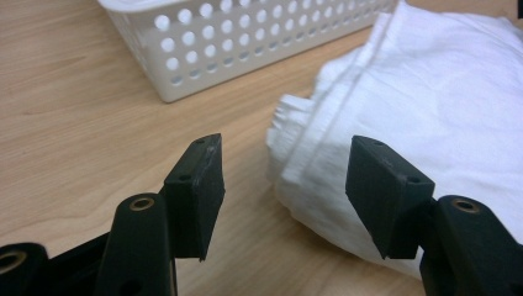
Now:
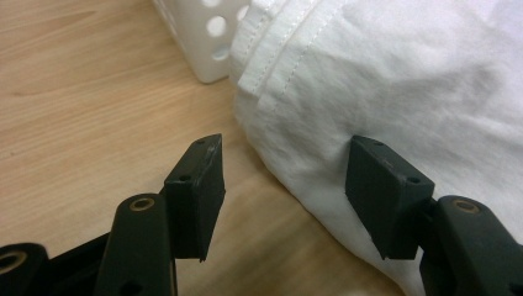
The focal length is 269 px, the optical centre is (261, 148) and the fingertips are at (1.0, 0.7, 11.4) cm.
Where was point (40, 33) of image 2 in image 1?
[43, 72]
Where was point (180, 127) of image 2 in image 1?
[149, 131]
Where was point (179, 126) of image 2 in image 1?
[148, 130]
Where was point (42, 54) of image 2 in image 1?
[45, 86]
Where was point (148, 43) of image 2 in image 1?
[126, 77]
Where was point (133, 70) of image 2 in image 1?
[115, 95]
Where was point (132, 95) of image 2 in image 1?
[114, 112]
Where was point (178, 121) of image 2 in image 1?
[147, 127]
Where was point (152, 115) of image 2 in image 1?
[129, 124]
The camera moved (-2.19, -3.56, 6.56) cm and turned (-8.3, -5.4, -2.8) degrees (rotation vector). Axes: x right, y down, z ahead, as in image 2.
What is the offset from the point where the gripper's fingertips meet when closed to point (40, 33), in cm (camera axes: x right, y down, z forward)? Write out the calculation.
Same point in image 1: (43, 72)
Lens distortion: small
Corrected for the turn = (43, 72) rotated by (8.3, 5.4, 2.8) degrees = (77, 25)
Disparity in x = 77 − 40 = 37 px
Pixels from centre = 77 − 261 = -184 px
Depth = (focal length × move right − pixels from centre × move ahead) ÷ disparity = (269 × (-2.19) − (-184) × 6.56) ÷ 37 = (-589.11 − (-1207.04)) ÷ 37 = 617.93 ÷ 37 = 16.7 cm
Right of the camera ≈ -13.9 cm
Down from the camera ≈ -7.2 cm
Offset = (right, down, depth) − fingertips = (-13.9, -7.2, 16.7) − (1.0, 0.7, 11.4) = (-14.9, -7.9, 5.3) cm
Between the fingers? no
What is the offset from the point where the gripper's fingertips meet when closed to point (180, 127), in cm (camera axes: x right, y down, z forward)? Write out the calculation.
Same point in image 1: (149, 131)
Lens distortion: small
Corrected for the turn = (149, 131) rotated by (8.3, 5.4, 2.8) degrees = (178, 88)
Disparity in y = 88 − 127 = -39 px
Pixels from centre = 88 − 148 = -60 px
Depth = (focal length × move down − pixels from centre × move ahead) ÷ disparity = (269 × (-3.56) − (-60) × 6.56) ÷ (-39) = (-957.64 − (-393.6)) ÷ (-39) = -564.04 ÷ (-39) = 14.5 cm
Right of the camera = (x − centre x) × depth ÷ focal length = (180 − 261) × 14.5 ÷ 269 = -4.4 cm
Down from the camera = (y − centre y) × depth ÷ focal length = (127 − 148) × 14.5 ÷ 269 = -1.1 cm
Offset = (right, down, depth) − fingertips = (-4.4, -1.1, 14.5) − (1.0, 0.7, 11.4) = (-5.4, -1.8, 3.1) cm
Between the fingers? no
